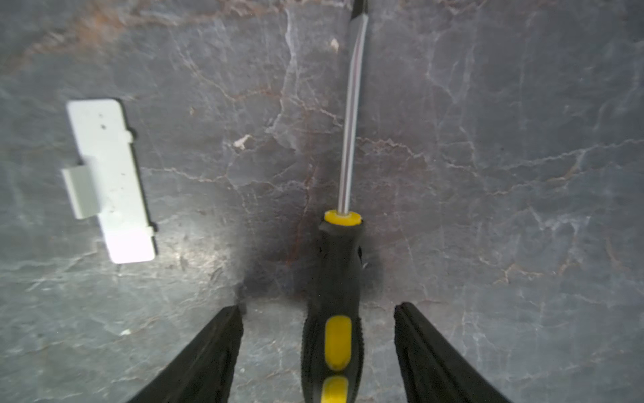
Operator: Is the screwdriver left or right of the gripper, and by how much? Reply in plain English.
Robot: 0.005 m to the right, more or less.
